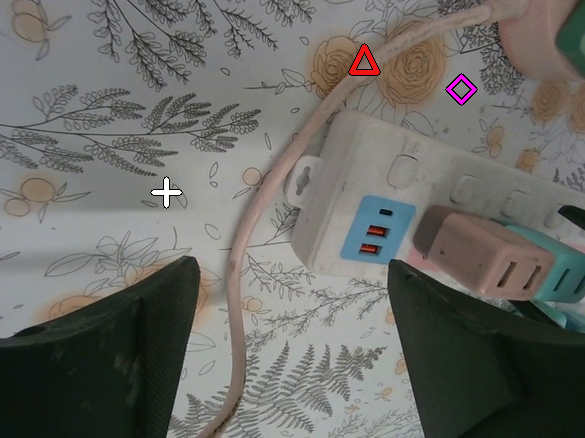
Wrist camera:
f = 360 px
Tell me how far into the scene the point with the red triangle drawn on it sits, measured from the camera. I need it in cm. approx. 16.9cm
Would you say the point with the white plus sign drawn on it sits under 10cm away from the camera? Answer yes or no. no
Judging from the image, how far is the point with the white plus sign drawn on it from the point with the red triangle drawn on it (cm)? approx. 11.2cm
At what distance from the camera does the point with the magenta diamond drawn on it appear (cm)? approx. 19.5cm
